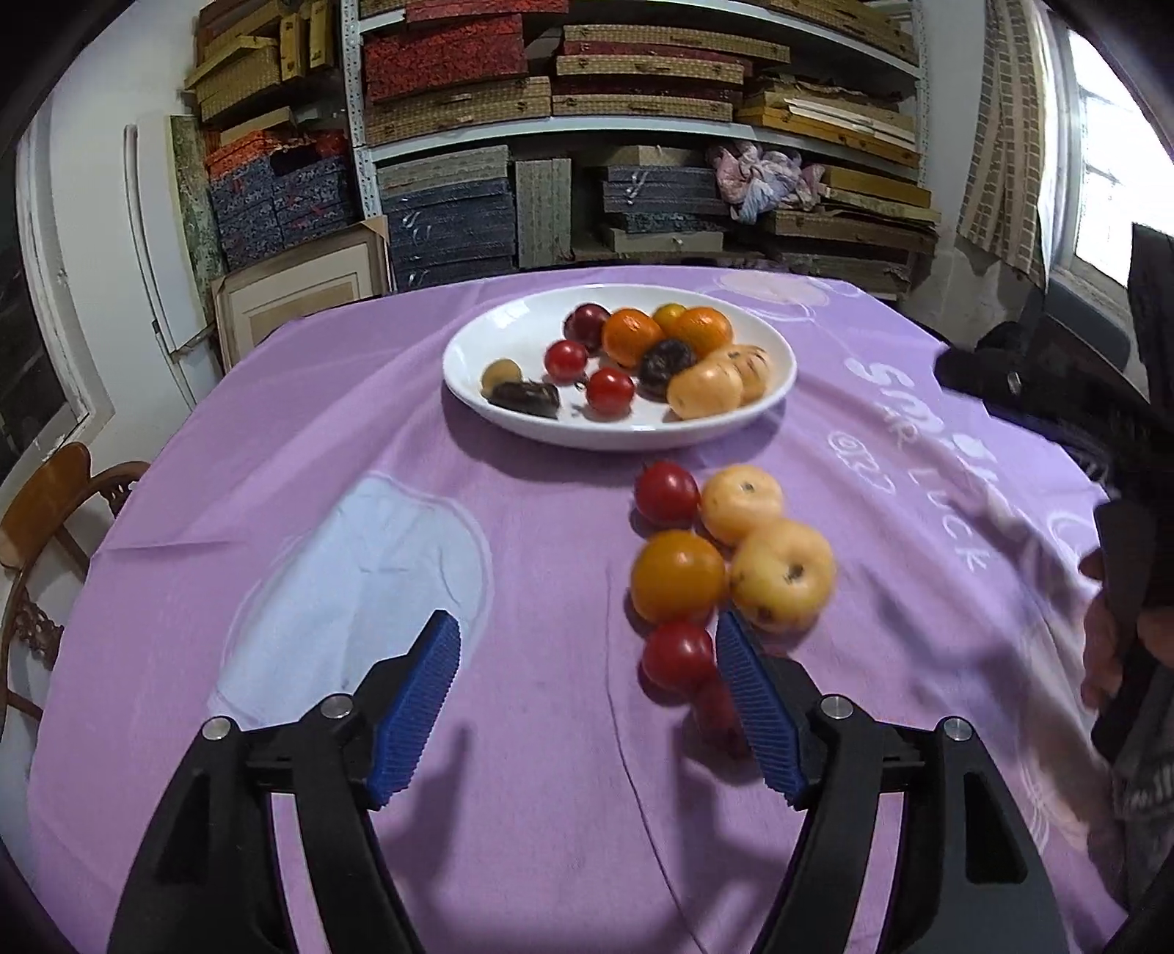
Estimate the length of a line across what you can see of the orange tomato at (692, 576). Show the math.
Physical span ≈ 3.8 cm
Edges: (630, 580), (727, 575)
Apparent span = √((727 − 630)² + (580 − 575)²) = 97 px
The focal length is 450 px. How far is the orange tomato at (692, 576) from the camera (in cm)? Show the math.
Distance from the camera = focal length × physical span ÷ apparent span = 450 × 3.8 ÷ 97 = 17.6 cm
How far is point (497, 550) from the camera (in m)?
0.221
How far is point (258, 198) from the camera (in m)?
0.918
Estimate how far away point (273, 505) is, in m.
0.250
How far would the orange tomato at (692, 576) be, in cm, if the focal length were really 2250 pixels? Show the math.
Distance from the camera = focal length × physical span ÷ apparent span = 2250 × 3.8 ÷ 97 = 88.1 cm
